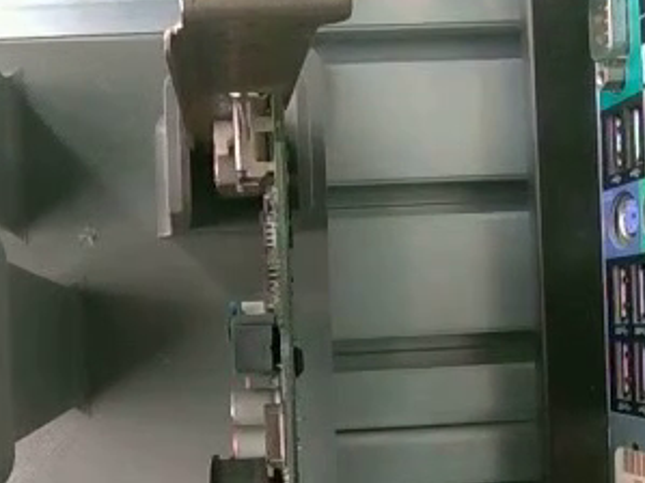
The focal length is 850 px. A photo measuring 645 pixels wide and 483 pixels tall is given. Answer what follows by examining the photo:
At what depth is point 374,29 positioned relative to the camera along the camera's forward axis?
0.761 feet

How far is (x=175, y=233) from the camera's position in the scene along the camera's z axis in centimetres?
21.3

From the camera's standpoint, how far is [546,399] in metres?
0.212

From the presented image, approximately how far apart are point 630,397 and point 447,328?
47mm

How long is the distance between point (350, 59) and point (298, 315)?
6.8 cm

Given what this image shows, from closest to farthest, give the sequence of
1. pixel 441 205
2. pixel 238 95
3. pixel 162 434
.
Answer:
pixel 238 95 → pixel 162 434 → pixel 441 205

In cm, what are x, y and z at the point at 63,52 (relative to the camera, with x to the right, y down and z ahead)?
(-6.5, -4.7, 21.6)

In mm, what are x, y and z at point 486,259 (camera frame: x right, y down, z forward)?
(42, 5, 229)

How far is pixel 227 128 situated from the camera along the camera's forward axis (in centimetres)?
14.4

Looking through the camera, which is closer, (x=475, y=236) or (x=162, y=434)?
(x=162, y=434)

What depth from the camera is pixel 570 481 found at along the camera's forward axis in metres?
0.211

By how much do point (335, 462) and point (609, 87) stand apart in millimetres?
111

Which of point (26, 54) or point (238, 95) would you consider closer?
point (238, 95)

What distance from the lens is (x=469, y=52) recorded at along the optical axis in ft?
0.770

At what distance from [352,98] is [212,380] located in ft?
0.267

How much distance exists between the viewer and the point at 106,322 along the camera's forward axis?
20.9cm

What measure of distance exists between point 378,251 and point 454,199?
0.078 ft

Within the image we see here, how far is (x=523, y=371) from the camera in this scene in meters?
0.226

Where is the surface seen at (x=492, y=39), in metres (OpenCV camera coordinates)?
(0.043, -0.051, 0.236)

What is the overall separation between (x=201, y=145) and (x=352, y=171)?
0.061 metres

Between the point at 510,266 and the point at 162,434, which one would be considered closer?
the point at 162,434

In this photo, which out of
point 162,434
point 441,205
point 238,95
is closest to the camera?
point 238,95

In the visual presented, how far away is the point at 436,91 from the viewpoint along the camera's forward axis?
232 millimetres
